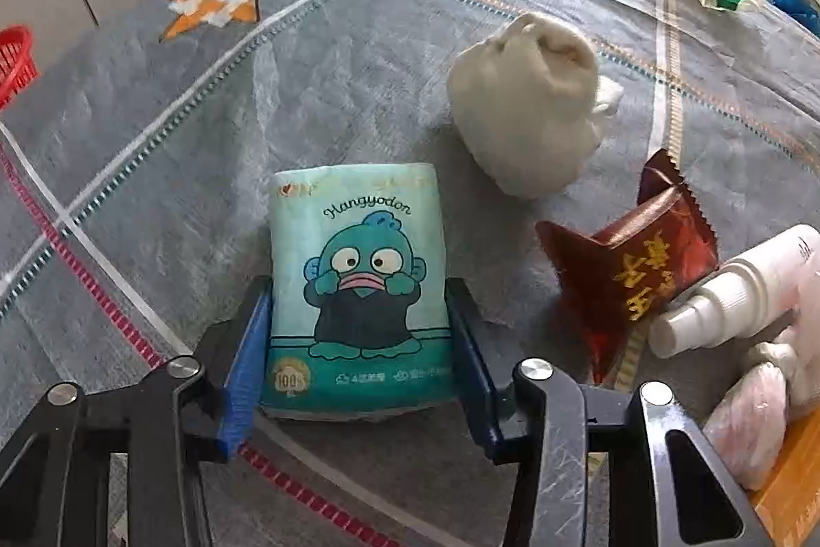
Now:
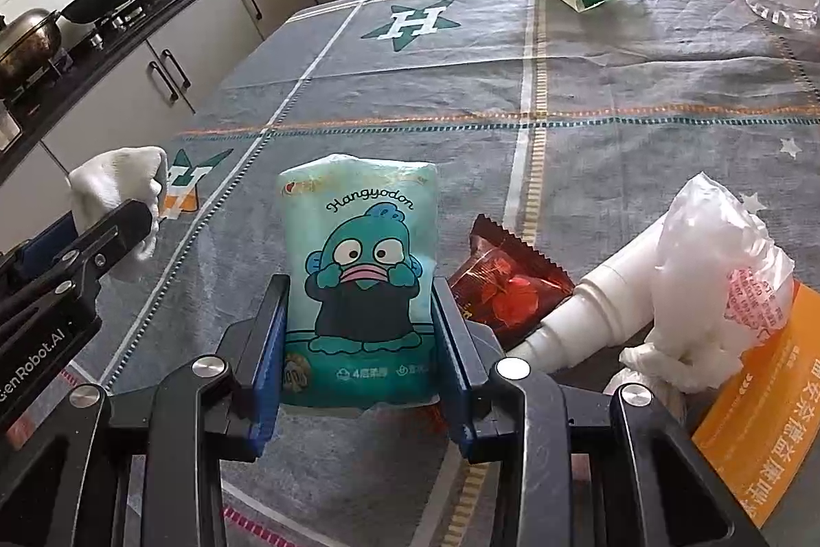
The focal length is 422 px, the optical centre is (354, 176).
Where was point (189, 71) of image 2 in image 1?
out of view
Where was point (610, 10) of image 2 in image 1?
[731, 21]
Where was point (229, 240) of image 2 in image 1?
[300, 68]
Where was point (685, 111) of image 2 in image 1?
[791, 147]
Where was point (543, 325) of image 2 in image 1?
[707, 292]
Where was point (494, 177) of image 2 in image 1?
[636, 118]
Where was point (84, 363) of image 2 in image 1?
[51, 180]
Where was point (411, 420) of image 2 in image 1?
hidden
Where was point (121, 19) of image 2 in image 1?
out of view
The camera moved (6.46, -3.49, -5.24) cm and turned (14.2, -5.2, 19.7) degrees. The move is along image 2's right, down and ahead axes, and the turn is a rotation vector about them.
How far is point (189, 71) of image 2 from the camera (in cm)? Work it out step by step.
Match in image 1: out of view, so can't triangulate
Depth by eye ~ 110.8 cm
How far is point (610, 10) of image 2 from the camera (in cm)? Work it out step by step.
Match in image 1: (731, 21)
Lens distortion: too large to triangulate
Depth by eye ~ 28.9 cm
